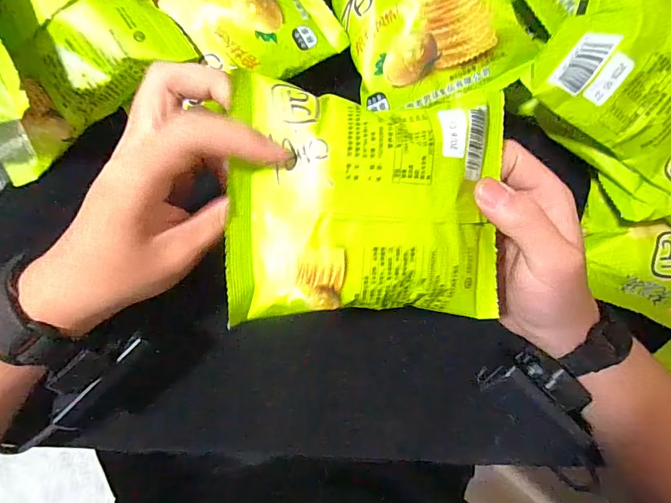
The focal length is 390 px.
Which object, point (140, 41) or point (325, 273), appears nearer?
point (325, 273)

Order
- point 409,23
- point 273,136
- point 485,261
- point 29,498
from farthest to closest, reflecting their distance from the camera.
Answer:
point 29,498
point 409,23
point 485,261
point 273,136

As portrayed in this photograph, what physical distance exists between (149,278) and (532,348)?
24.4cm

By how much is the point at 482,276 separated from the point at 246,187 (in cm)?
13.6

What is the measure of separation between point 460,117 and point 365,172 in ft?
0.180

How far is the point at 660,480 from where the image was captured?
250 mm

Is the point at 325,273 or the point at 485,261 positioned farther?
the point at 485,261

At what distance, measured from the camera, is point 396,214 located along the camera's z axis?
18.3 cm

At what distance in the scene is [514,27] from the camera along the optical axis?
0.226m

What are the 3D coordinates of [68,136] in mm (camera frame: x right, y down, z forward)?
(-169, -73, 243)

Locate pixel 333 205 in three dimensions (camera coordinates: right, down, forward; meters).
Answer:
(-0.001, -0.021, 0.180)

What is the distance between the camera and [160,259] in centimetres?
19.2

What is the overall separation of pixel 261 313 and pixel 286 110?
0.324 feet

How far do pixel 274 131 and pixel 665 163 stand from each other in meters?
0.233

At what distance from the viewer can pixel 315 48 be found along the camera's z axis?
253 mm

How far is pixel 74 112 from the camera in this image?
0.771ft

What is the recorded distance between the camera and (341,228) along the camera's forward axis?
0.595 feet

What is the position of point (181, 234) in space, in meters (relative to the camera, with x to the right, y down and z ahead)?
(-0.078, -0.009, 0.196)

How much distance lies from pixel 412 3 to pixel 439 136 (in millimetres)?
116

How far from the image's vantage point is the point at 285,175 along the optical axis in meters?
0.181

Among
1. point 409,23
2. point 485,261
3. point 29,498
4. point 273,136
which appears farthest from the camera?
point 29,498

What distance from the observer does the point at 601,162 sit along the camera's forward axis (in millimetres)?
251

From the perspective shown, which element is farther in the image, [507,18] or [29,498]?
[29,498]
